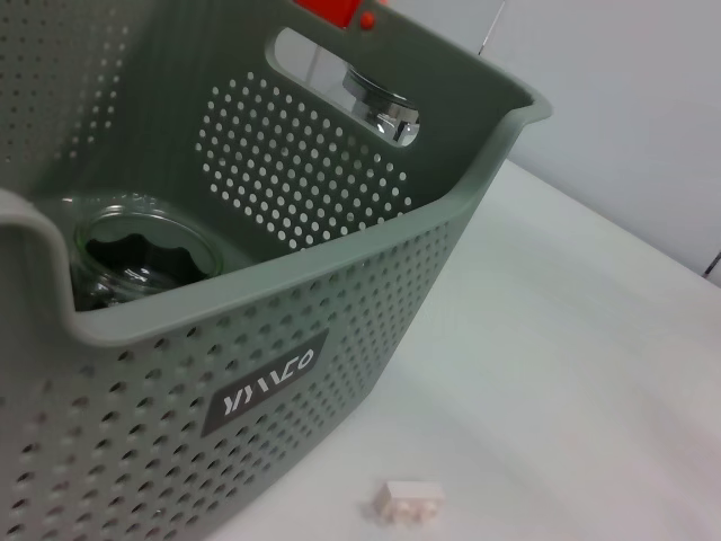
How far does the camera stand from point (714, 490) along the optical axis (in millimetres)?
462

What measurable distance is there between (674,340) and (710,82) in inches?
12.98

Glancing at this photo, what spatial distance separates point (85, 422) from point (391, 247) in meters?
0.108

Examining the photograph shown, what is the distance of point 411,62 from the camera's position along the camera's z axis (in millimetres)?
372

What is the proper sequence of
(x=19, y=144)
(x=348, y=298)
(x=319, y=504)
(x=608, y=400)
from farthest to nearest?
(x=608, y=400) > (x=19, y=144) > (x=319, y=504) > (x=348, y=298)

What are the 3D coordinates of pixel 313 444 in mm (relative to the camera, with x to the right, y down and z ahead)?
(-19, 82, 333)

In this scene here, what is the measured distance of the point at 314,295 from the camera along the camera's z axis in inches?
8.66

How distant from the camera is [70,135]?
42.2cm

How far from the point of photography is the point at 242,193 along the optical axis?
0.455m

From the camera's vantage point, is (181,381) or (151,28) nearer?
(181,381)

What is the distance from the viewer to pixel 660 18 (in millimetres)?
788

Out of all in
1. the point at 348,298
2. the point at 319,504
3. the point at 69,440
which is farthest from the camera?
the point at 319,504

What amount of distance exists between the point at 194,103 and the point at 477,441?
0.276 m

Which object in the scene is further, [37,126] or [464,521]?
[37,126]

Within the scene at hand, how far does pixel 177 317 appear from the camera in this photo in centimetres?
15.4

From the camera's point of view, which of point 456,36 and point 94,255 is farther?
point 456,36

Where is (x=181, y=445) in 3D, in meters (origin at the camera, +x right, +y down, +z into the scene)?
(-0.053, 0.053, 0.213)

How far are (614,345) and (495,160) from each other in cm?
35.8

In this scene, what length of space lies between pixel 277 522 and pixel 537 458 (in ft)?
0.591

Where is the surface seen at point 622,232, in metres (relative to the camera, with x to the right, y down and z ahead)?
(0.325, -0.052, 0.835)

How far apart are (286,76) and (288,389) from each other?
9.23 inches

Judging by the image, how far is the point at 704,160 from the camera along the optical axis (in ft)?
2.621

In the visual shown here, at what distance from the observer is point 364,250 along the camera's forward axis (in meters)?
0.214
